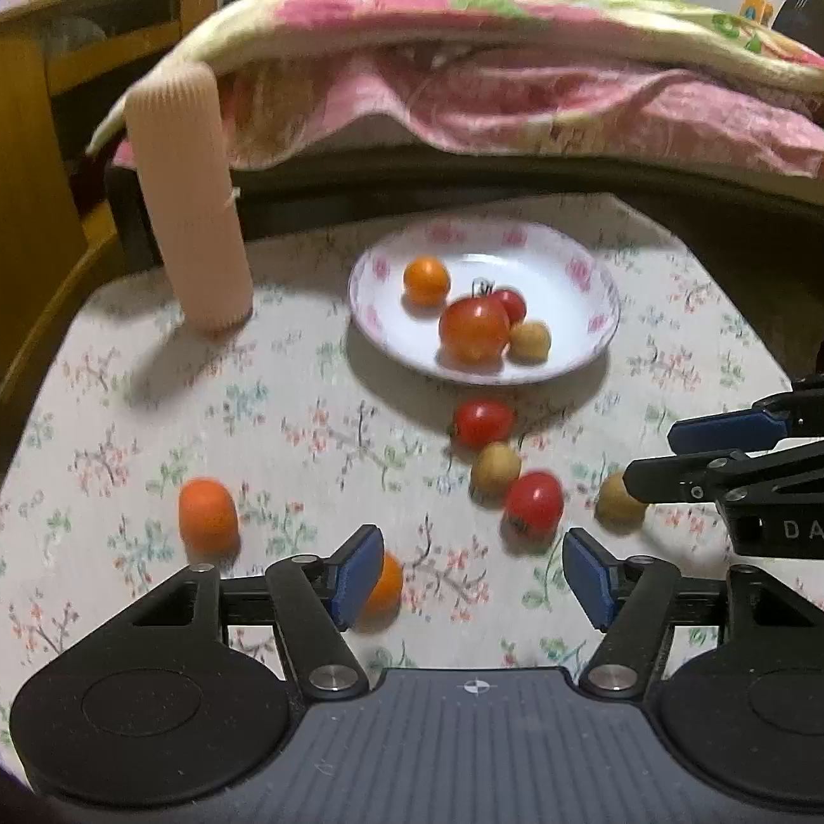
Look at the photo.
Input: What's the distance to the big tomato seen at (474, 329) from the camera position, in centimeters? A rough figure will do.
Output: Looks like 27cm.
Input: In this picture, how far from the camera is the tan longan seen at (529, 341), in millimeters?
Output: That's 287mm.
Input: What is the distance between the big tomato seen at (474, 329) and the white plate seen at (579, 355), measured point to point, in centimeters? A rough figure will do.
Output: Best guess: 7cm.
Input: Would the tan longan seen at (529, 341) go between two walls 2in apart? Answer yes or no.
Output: yes
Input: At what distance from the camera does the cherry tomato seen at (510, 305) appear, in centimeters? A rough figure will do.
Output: Roughly 30cm.
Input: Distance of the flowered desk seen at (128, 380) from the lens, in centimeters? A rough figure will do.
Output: The depth is 27cm.
